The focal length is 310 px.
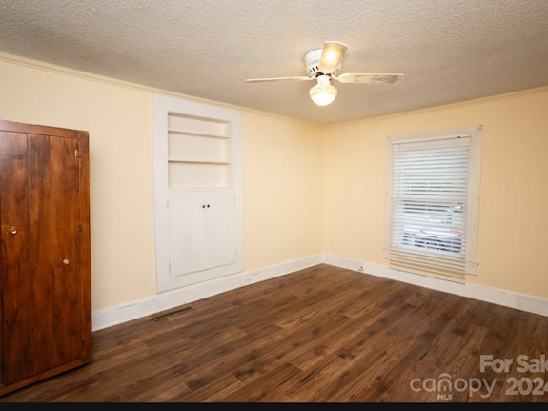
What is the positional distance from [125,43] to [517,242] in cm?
399

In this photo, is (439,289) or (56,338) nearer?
(56,338)

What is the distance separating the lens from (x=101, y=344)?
2.56m

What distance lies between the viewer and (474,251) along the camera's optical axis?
11.5ft

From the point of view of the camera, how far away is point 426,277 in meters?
3.92

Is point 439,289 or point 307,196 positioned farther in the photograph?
point 307,196

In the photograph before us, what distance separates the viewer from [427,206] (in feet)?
12.8

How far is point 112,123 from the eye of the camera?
2881 mm

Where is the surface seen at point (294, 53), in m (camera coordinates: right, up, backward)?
(0.15, 1.15, -2.32)

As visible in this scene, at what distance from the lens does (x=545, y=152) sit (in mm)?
2625

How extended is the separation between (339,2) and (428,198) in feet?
9.37

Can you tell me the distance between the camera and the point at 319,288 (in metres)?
3.88

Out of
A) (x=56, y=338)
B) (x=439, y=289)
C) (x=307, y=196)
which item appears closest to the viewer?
(x=56, y=338)

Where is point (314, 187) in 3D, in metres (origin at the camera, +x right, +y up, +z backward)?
(0.65, 0.29, -4.95)

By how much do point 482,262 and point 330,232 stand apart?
7.01ft

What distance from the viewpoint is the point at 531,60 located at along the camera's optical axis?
7.71 feet

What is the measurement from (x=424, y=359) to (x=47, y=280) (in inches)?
111

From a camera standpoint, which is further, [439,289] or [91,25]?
[439,289]

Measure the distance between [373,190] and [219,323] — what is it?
2813 mm

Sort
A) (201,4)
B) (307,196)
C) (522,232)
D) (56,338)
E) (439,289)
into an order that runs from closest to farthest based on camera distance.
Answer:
(201,4)
(56,338)
(522,232)
(439,289)
(307,196)

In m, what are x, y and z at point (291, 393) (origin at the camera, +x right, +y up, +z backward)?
(0.11, -1.21, -1.98)

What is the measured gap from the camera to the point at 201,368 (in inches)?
88.7

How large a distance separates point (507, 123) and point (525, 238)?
1.17m
